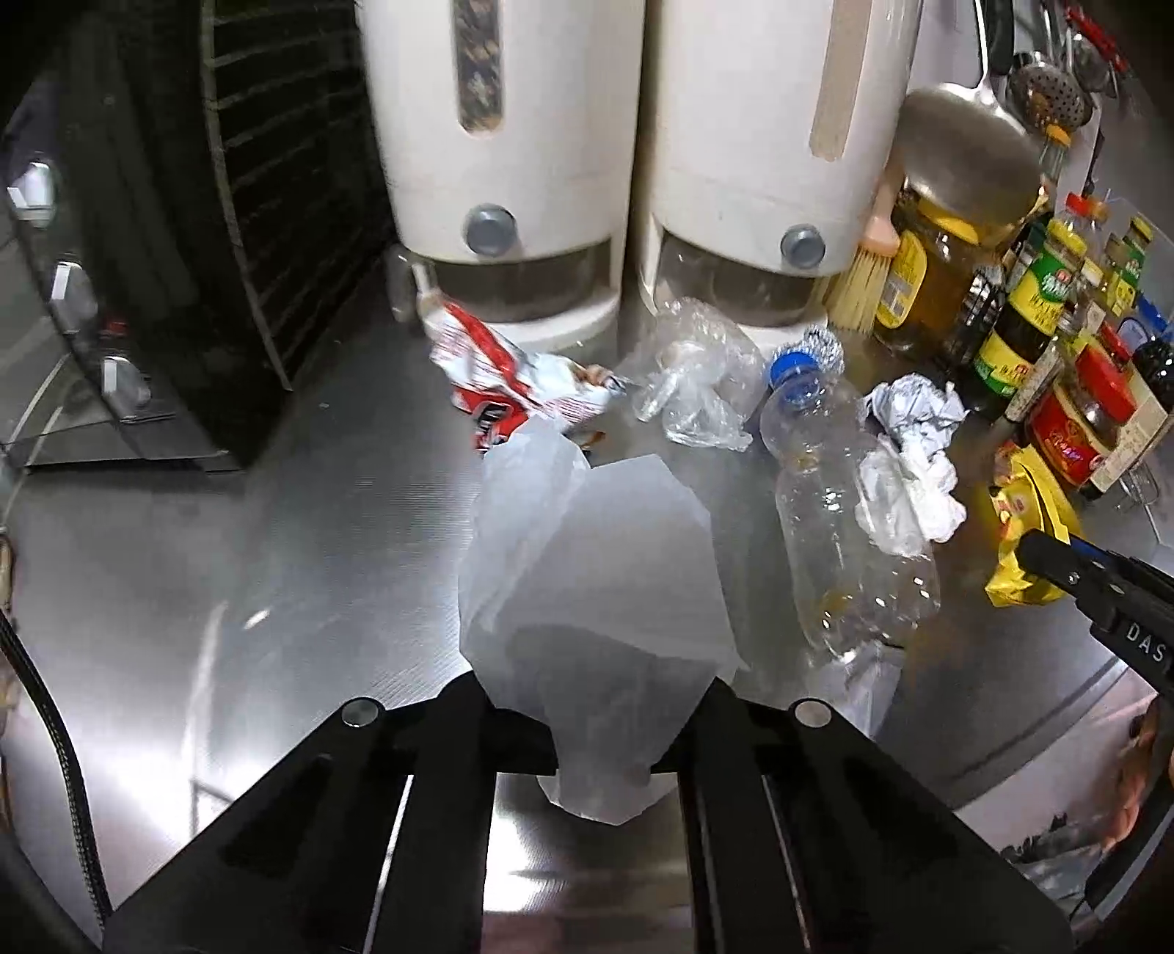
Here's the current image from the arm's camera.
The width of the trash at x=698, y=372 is 7.4 centimetres.
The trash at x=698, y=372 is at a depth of 22.9 centimetres.
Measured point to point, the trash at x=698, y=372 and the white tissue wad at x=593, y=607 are 18.0 centimetres apart.
